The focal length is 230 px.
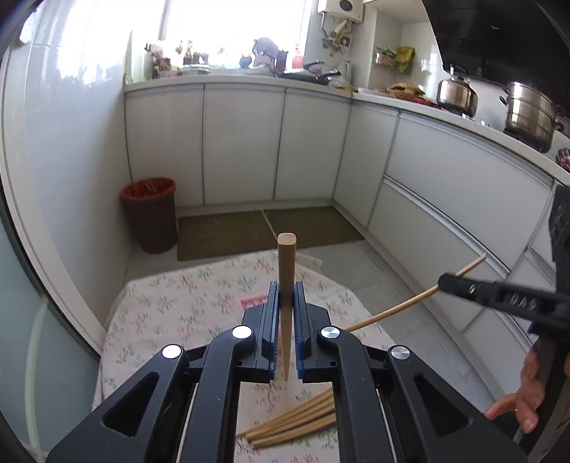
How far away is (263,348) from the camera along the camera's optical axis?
76 mm

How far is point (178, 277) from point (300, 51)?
1.726 metres

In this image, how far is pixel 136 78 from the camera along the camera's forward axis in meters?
0.757

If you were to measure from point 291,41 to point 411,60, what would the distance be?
36.32 inches

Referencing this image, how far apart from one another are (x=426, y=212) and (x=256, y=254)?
68.5 cm

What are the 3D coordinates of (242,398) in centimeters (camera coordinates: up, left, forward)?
(-28.7, 7.4, 30.7)

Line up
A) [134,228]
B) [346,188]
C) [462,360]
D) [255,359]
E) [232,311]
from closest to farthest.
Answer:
[255,359] → [232,311] → [462,360] → [134,228] → [346,188]

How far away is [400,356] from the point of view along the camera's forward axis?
63 mm

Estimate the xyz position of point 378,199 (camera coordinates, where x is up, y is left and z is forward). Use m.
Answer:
(0.159, -0.466, 1.058)

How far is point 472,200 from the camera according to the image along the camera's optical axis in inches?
22.41

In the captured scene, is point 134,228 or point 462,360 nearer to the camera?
point 462,360

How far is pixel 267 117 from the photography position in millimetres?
1037

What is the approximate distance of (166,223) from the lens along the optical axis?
92.4 cm

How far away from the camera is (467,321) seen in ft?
1.919

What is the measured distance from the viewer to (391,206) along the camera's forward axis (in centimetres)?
97.8

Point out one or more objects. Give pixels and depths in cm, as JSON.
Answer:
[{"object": "floral tablecloth", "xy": [200, 287], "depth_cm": 50.1}]

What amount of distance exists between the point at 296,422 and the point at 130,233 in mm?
1078

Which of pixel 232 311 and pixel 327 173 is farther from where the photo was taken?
pixel 327 173
